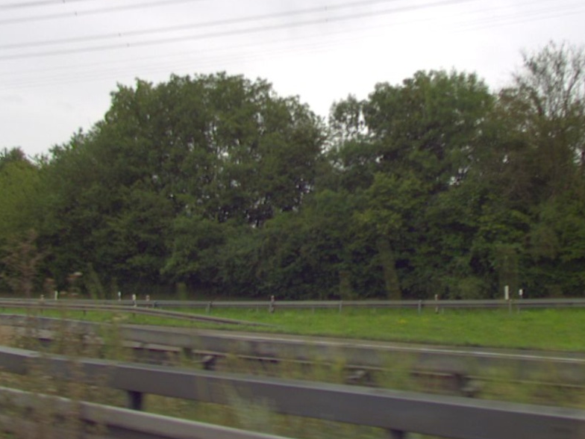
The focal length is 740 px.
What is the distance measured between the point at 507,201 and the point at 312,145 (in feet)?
59.9

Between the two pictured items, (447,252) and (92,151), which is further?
(92,151)

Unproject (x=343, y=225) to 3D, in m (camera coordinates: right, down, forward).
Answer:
(3.22, 0.41, 48.15)

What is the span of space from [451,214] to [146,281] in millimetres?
25206

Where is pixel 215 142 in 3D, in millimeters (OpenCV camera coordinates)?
(-6073, -5752, 57936)

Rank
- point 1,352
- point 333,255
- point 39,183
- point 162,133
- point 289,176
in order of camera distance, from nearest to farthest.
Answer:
point 1,352 < point 333,255 < point 289,176 < point 162,133 < point 39,183

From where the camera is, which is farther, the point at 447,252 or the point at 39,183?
the point at 39,183

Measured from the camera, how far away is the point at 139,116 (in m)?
61.7

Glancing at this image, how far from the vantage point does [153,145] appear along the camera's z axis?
2411 inches

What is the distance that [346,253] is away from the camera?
46.8 m

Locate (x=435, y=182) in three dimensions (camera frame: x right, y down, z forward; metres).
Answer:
(8.67, -2.18, 46.13)

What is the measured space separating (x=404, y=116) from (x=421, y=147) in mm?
4114

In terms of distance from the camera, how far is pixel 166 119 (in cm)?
6024

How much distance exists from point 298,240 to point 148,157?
17.5 m

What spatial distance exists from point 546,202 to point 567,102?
5446mm

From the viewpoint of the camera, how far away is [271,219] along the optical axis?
2172 inches

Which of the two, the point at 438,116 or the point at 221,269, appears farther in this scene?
the point at 221,269

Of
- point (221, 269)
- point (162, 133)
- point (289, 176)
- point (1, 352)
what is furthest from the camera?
point (162, 133)

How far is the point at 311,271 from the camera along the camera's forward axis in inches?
1911

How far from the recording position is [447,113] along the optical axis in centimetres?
4487

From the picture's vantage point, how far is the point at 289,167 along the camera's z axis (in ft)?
186

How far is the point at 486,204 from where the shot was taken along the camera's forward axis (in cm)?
5079

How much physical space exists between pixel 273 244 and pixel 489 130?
1567 centimetres
